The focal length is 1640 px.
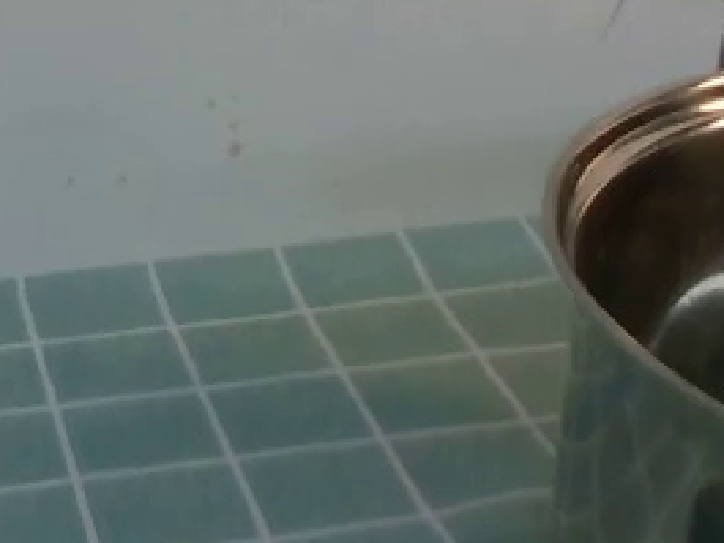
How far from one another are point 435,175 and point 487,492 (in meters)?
0.168

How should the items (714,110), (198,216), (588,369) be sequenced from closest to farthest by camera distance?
1. (588,369)
2. (714,110)
3. (198,216)

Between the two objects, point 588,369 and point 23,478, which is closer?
point 588,369

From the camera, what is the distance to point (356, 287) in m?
0.598

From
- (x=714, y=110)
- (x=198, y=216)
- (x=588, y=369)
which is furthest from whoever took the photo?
(x=198, y=216)

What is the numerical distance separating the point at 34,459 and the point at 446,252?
0.194m

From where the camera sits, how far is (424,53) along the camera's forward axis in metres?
0.604

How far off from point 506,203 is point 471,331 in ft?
0.288

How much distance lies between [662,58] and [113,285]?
0.745 feet

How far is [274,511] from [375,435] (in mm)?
52

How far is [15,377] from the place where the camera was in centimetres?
53.2

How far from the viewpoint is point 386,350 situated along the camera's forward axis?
1.846 ft

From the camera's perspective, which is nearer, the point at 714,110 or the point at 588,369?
the point at 588,369

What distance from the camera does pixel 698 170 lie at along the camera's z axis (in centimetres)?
45.0

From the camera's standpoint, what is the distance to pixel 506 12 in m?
0.609

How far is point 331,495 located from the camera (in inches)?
19.25

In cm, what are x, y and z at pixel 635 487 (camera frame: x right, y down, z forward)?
(5.4, 4.3, 34.6)

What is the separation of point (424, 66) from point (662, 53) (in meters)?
0.097

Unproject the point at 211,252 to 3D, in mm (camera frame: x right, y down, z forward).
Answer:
(-56, -7, 612)

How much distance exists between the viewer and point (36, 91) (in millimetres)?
556

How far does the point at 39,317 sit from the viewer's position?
0.565m

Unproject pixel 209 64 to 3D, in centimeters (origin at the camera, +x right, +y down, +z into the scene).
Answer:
(-5.3, -7.3, 57.4)
